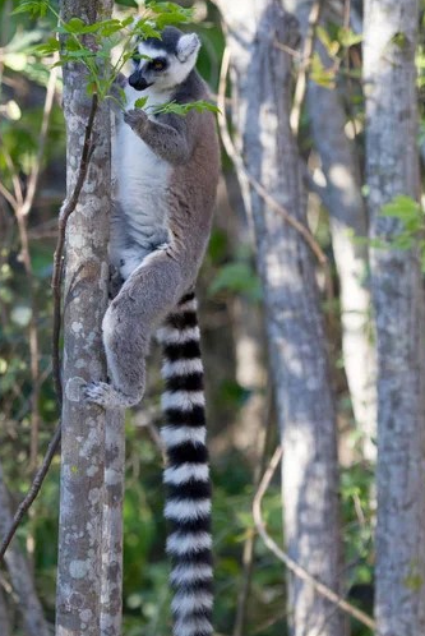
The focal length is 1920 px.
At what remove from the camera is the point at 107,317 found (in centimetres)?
756

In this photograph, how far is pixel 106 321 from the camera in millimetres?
7541

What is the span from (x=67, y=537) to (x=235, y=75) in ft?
17.7

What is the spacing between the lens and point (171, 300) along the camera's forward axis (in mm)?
8102

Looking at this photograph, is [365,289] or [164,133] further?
[365,289]

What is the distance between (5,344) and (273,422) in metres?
2.23

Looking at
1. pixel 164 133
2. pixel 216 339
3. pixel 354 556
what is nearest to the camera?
pixel 164 133

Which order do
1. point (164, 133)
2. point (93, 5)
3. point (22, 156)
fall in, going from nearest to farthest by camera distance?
point (93, 5) < point (164, 133) < point (22, 156)

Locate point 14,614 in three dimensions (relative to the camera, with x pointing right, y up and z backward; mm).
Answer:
(-1304, -1956, -12664)

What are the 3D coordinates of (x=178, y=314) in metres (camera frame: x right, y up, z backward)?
(-0.15, 0.01, -8.47)

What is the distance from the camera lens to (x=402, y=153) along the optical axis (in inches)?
351

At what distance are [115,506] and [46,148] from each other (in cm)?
804

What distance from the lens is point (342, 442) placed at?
58.7 ft

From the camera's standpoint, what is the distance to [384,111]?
8916 mm

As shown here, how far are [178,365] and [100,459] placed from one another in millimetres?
2721

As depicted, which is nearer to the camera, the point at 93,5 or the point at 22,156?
the point at 93,5

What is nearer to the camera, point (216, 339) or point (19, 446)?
point (19, 446)

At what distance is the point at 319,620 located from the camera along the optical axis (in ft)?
33.4

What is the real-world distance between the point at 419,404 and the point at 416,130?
4.24 feet

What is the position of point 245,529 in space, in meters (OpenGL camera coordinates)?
(0.23, -1.44, -13.05)

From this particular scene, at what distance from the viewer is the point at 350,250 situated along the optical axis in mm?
11595

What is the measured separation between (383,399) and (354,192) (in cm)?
286

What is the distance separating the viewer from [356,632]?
13340 mm
